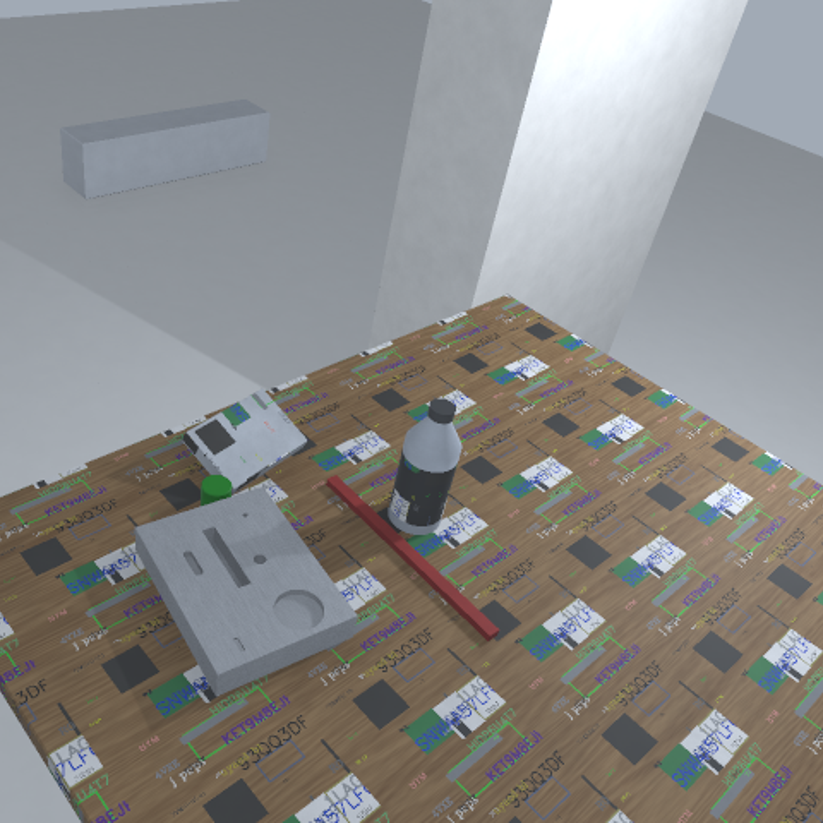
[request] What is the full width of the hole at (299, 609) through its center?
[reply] 5.3 centimetres
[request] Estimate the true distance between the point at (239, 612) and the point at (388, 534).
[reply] 22.8 centimetres
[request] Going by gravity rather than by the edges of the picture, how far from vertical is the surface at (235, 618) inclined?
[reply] 90 deg
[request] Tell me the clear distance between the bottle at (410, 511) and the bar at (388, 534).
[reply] 1.3 centimetres
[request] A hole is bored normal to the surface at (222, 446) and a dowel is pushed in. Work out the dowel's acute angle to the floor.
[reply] 67 deg
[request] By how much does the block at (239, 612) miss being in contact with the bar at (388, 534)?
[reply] 9.5 centimetres
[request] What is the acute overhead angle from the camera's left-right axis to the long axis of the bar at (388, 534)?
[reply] 47 deg
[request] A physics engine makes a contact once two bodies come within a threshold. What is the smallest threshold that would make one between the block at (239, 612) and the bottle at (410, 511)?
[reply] 13.5 centimetres
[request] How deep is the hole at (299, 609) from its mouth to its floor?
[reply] 0.8 centimetres
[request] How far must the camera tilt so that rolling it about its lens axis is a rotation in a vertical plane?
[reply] 37 deg
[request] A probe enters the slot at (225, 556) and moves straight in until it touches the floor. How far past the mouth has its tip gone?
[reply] 2.4 centimetres
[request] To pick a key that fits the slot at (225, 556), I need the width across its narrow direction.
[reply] 1.5 centimetres
